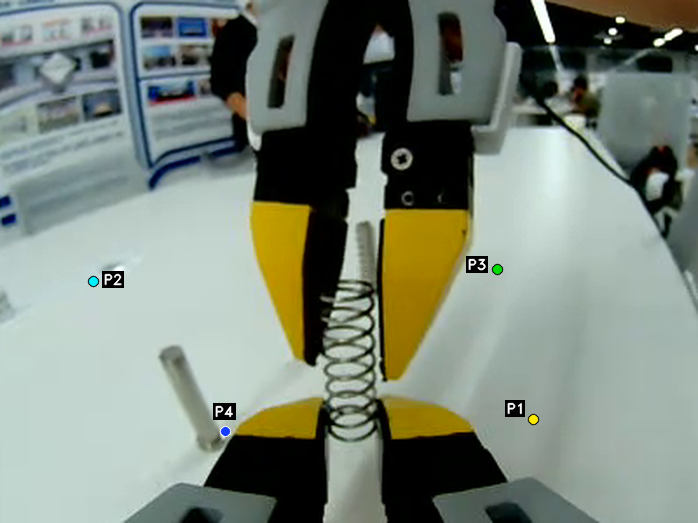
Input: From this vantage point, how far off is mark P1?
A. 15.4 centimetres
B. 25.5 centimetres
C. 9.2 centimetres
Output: A
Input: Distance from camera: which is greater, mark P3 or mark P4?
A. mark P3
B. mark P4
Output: A
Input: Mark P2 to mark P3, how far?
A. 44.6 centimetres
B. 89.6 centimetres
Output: A
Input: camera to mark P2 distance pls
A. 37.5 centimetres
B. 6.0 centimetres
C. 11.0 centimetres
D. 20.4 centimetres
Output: A
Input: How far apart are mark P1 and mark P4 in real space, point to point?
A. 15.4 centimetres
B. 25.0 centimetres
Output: A
